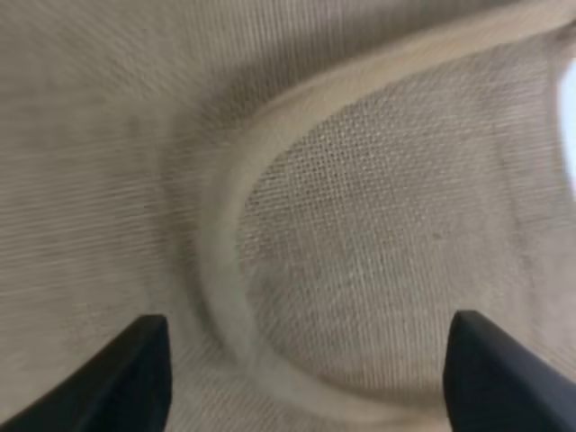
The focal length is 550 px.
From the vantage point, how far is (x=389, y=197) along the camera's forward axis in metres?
0.195

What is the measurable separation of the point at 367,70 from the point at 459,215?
62mm

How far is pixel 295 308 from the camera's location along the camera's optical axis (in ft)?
0.649

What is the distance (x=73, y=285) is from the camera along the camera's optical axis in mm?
188

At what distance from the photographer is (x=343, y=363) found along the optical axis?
203mm

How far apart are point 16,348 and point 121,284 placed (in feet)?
0.138

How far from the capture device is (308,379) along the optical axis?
0.665 ft

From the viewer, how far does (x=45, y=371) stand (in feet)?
0.630

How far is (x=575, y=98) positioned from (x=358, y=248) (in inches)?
3.69

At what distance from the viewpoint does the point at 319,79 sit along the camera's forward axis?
18.5 centimetres

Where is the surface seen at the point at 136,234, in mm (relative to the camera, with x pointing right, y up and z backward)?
(-52, -7, -188)

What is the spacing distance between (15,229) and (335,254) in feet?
0.356

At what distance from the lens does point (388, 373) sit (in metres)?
0.206

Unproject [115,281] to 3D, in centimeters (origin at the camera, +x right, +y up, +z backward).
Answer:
(-5.9, -2.3, -18.9)
